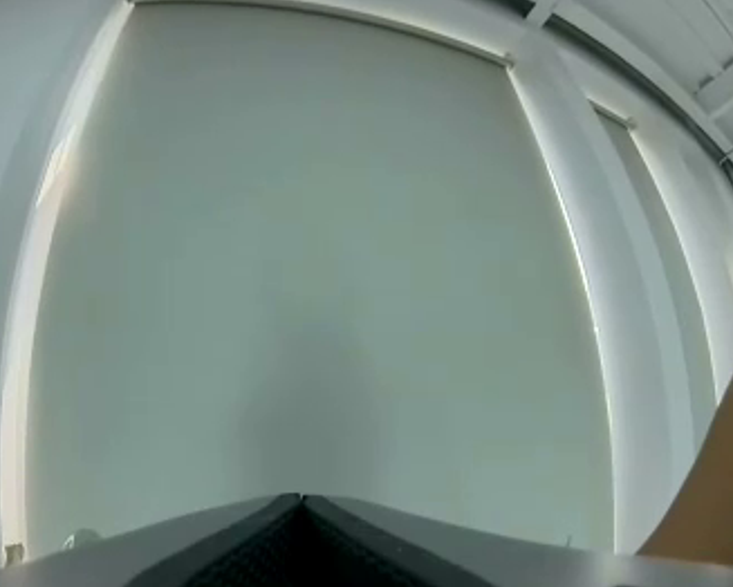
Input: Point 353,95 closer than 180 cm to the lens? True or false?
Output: True
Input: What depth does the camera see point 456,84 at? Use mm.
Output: 1229 mm, roughly.
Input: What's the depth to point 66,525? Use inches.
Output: About 15.0 in from the camera.
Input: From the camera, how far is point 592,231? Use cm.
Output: Roughly 113.8 cm.
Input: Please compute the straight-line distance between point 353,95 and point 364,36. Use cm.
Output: Just about 39.0 cm.
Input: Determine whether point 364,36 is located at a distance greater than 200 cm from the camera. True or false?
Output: False
